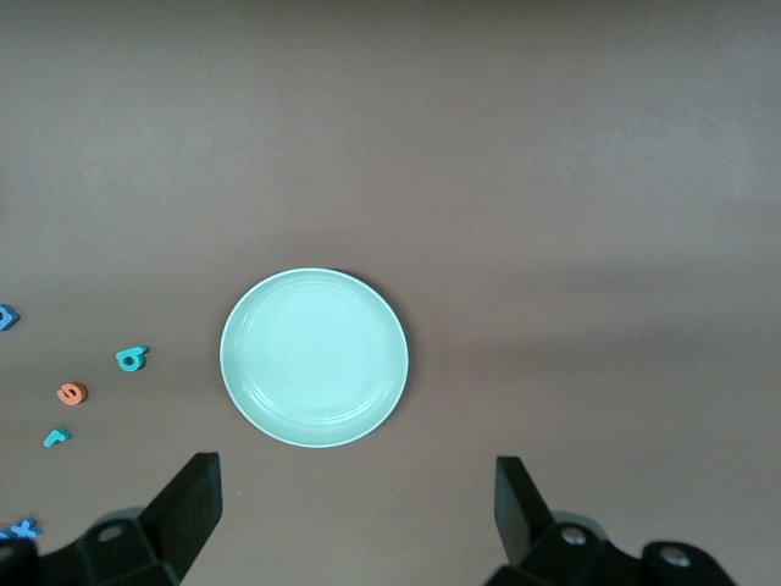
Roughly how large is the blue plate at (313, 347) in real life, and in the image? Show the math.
True size ~ 19.7 cm
Edge pixels: (221, 358), (408, 358)
Size in pixels = 408 - 221 = 187 px
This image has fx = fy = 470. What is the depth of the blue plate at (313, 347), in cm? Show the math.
Depth = focal length * true size / size in pixels = 470 * 19.7 / 187 = 49.5 cm
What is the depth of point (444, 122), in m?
0.473
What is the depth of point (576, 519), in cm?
55.7
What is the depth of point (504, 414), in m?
0.533
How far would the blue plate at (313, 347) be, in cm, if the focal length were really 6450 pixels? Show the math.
Depth = focal length * true size / size in pixels = 6450 * 19.7 / 187 = 679.5 cm
